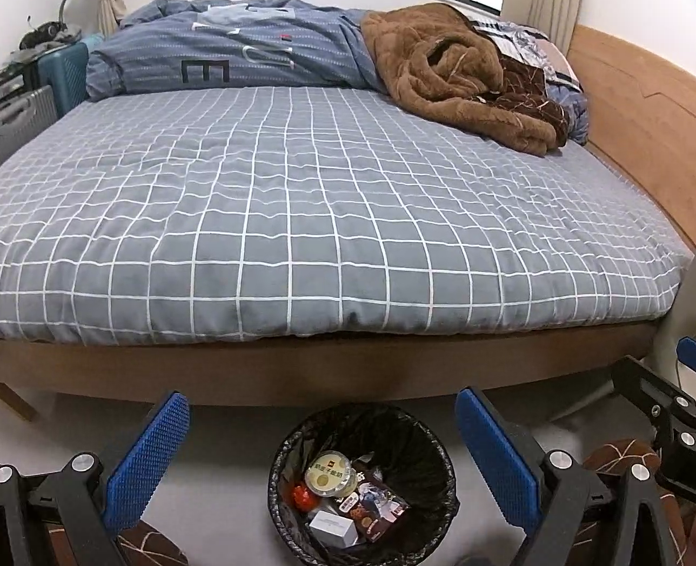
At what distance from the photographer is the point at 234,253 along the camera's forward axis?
12.54 inches

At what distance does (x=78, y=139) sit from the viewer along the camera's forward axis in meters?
0.524

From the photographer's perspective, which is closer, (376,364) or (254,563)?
(376,364)

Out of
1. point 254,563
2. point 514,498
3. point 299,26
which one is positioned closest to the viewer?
point 514,498

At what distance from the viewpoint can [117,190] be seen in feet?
1.209

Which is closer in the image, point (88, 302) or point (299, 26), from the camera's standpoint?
point (88, 302)

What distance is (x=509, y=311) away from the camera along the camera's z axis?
1.212ft

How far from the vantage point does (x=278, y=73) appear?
85.9 cm

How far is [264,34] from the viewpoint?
0.797m

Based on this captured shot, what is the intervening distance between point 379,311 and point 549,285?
247 mm

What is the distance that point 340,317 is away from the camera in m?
0.314

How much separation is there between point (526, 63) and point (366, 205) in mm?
1166

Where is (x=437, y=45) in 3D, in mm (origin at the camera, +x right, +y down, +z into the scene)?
(291, -736, 810)

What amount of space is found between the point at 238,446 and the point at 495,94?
1.245 metres

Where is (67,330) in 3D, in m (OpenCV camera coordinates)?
(-0.316, 0.048, 0.274)

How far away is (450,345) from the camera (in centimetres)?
41.4

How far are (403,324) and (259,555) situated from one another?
0.571 m

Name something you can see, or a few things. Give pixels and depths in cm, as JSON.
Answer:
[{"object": "bed", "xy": [302, 219], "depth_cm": 36.5}, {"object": "trash bin", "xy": [424, 535], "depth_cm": 38.1}]
